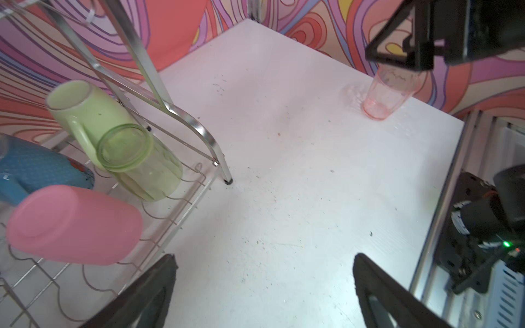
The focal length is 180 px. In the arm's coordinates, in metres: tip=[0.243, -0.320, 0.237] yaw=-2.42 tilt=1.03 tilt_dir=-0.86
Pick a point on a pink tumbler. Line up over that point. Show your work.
Pink tumbler: at (72, 224)
Where the gripper would land: (260, 280)
Gap right in the picture: about -0.182 m
Gap up in the picture: about 0.040 m
Picture right, in the arm's axes = (cos(yaw), sin(yaw)) = (cos(-2.42), sin(-2.42)) = (-0.751, -0.661)
Picture up, in the arm's axes = (-sin(yaw), cos(yaw)) = (0.661, -0.751)
Move = gap right * picture right + gap up * picture up = -0.182 * (-0.751, -0.661) + 0.040 * (0.661, -0.751) = (0.163, 0.090) m
New position = tip + move = (0.243, -0.320) + (0.163, 0.090) = (0.406, -0.230) m
Length of the move = sqrt(0.163^2 + 0.090^2) = 0.186 m
Already lined up (within 0.02 m)? 0.186 >= 0.02, so no
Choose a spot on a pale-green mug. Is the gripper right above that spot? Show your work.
Pale-green mug: at (86, 112)
Where the gripper would land: (260, 280)
Gap right in the picture: about -0.237 m
Gap up in the picture: about 0.179 m
Picture right, in the arm's axes = (cos(yaw), sin(yaw)) = (cos(-2.42), sin(-2.42)) = (-0.751, -0.661)
Picture up, in the arm's axes = (-sin(yaw), cos(yaw)) = (0.661, -0.751)
Move = gap right * picture right + gap up * picture up = -0.237 * (-0.751, -0.661) + 0.179 * (0.661, -0.751) = (0.296, 0.022) m
New position = tip + move = (0.243, -0.320) + (0.296, 0.022) = (0.539, -0.298) m
Length of the move = sqrt(0.296^2 + 0.022^2) = 0.297 m
Lined up (within 0.02 m)? 0.297 >= 0.02, so no
